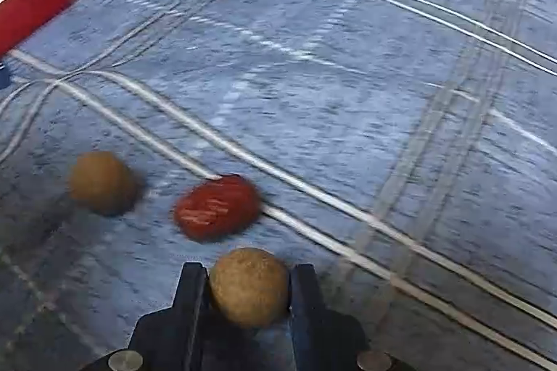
As for the red date and the blue checked cloth, the farther away is the blue checked cloth.
The real-world distance between the blue checked cloth near 446,127 and the red date near 224,205 is approximately 3.7 inches.
End to end, the red date spans about 1.1 inches.
The width across the red date works out to 0.7 inches.
